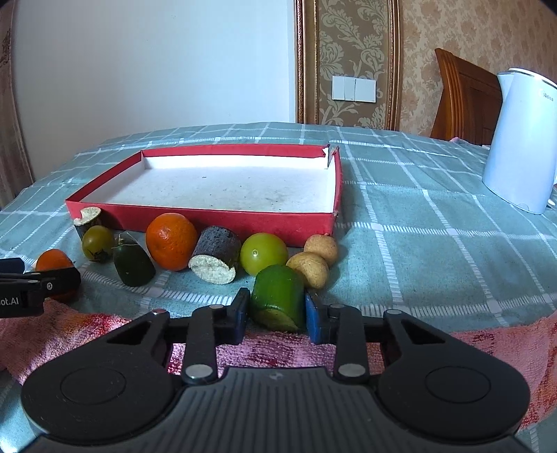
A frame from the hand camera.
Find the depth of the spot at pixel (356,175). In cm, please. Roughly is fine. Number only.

34

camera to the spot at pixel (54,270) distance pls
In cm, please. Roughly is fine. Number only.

13

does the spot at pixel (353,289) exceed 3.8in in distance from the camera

yes

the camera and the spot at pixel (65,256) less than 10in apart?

yes

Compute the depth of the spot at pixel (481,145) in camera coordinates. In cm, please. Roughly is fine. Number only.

87

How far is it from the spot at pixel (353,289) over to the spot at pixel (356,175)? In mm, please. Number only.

215

